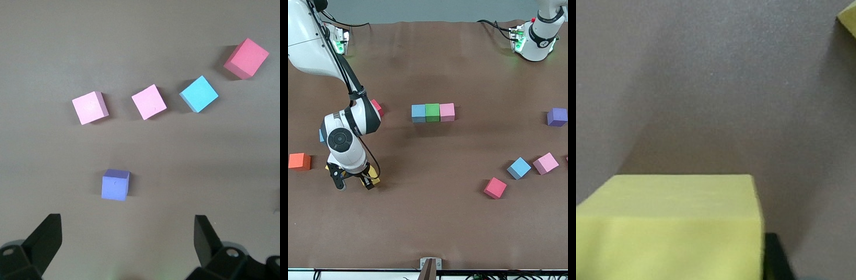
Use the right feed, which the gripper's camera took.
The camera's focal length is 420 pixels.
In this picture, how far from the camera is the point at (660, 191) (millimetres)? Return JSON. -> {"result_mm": 164}
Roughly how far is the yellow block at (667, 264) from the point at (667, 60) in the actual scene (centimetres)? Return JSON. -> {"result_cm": 8.9}
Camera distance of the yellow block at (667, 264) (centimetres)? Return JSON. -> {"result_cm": 13.4}
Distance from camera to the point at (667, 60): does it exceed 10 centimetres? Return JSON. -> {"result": true}
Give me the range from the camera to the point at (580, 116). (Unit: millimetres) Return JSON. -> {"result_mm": 189}
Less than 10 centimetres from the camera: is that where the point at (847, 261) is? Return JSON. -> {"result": false}
